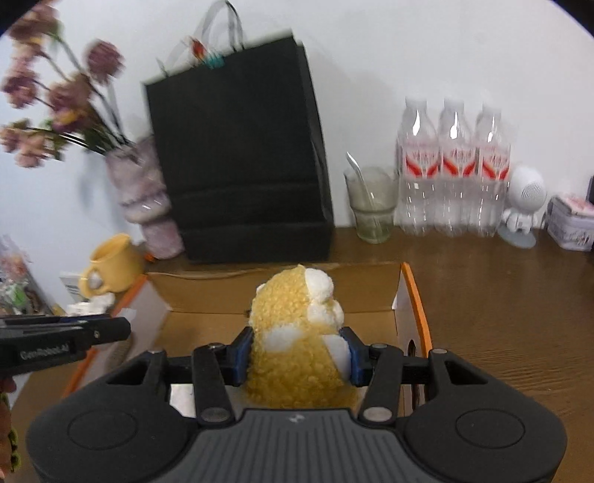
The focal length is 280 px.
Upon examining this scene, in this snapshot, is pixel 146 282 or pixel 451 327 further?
pixel 146 282

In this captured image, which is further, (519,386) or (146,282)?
(146,282)

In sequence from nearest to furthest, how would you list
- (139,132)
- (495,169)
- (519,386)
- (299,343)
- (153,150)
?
1. (299,343)
2. (519,386)
3. (495,169)
4. (153,150)
5. (139,132)

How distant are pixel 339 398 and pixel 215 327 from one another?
26.4 cm

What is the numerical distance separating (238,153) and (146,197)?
20.4 cm

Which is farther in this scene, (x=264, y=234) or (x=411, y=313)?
(x=264, y=234)

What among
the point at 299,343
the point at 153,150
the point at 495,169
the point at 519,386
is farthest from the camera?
the point at 153,150

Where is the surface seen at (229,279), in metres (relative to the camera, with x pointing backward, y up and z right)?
(-0.319, -0.013, -0.081)

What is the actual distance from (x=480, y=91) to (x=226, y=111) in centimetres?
39.7

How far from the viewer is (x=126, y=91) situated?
406mm

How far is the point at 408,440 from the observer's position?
0.150 feet

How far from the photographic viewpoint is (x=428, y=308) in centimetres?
31.0

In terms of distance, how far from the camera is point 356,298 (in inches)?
12.15

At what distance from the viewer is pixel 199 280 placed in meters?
0.33

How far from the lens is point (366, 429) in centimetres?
5.1

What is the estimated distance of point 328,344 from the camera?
0.12 m

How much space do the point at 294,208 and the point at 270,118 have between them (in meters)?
0.13

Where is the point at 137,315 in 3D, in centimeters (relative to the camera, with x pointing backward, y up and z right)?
(-31.1, -6.2, -20.8)

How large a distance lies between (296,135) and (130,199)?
32.1cm

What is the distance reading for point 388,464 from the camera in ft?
0.13

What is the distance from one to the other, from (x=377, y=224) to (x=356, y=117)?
180mm

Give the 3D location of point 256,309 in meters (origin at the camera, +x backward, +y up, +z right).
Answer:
(-0.141, -0.021, -0.021)

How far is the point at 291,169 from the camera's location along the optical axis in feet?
1.15
